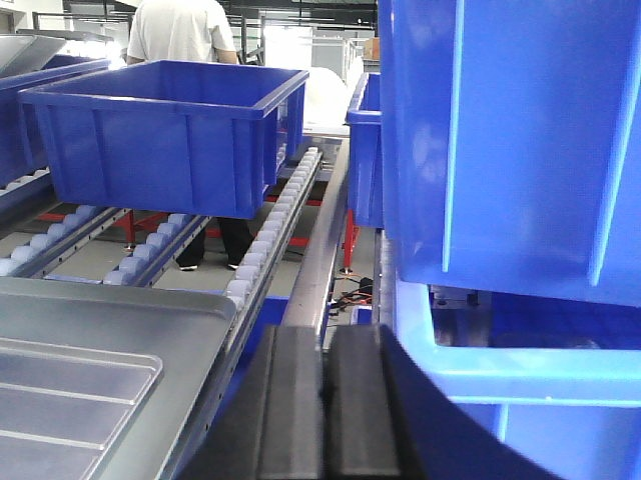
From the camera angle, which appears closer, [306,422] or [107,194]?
[306,422]

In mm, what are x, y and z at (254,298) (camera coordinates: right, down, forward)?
(-76, 87, 578)

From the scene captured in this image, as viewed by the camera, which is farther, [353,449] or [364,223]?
[364,223]

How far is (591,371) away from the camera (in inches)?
8.60

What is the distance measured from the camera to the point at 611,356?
224 mm

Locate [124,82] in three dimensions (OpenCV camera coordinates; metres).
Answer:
(-0.348, -0.253, 0.887)

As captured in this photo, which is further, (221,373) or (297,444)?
(221,373)

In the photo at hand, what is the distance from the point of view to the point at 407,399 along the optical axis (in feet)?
0.268

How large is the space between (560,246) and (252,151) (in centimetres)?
51.2

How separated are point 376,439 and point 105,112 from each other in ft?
2.344

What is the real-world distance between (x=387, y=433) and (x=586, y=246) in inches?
8.26

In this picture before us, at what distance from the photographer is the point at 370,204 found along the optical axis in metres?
0.702

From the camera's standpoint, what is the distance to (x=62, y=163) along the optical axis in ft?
2.408

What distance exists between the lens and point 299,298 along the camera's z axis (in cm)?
53.6

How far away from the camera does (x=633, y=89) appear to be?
20.7cm

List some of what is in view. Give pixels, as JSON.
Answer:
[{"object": "person", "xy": [181, 30]}]

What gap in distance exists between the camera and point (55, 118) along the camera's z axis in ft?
2.325

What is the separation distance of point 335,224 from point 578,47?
1.809 ft
